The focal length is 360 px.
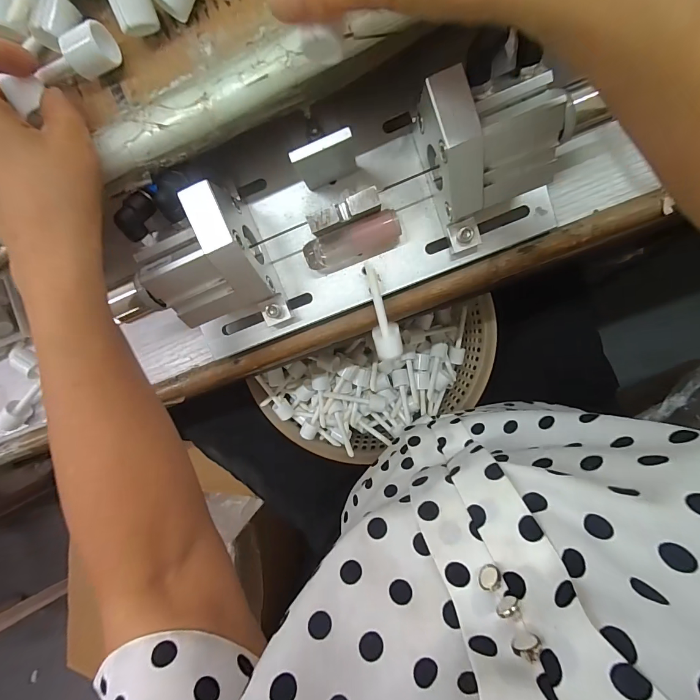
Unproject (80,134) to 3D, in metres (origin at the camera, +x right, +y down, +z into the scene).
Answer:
(-0.137, -0.109, 0.184)

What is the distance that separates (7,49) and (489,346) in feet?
1.445

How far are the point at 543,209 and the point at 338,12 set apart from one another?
18.2 cm

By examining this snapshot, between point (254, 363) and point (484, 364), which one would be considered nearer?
point (254, 363)

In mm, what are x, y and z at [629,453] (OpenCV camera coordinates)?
(135, 50, 175)

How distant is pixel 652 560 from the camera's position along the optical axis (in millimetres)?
140

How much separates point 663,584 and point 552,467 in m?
0.071

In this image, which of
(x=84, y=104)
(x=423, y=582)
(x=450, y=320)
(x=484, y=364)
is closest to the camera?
(x=423, y=582)

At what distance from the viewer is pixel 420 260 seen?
0.270m

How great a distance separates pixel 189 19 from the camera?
0.201 m

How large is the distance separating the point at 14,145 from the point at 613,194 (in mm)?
358

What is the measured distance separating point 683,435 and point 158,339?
1.217ft

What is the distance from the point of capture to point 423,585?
0.178m

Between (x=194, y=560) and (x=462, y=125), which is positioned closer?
(x=462, y=125)

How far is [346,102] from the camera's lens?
0.821 ft

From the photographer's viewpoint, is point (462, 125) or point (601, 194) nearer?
point (462, 125)

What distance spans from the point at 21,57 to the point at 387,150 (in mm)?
211

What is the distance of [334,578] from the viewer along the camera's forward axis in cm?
18.2

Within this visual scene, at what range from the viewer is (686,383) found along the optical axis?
1.668 feet

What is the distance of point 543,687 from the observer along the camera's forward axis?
12.9cm

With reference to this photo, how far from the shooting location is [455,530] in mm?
180

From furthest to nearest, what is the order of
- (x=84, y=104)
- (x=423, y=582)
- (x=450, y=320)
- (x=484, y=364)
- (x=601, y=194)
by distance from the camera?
(x=450, y=320)
(x=484, y=364)
(x=601, y=194)
(x=84, y=104)
(x=423, y=582)

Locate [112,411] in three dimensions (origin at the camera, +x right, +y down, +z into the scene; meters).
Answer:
(-0.122, 0.032, 0.186)
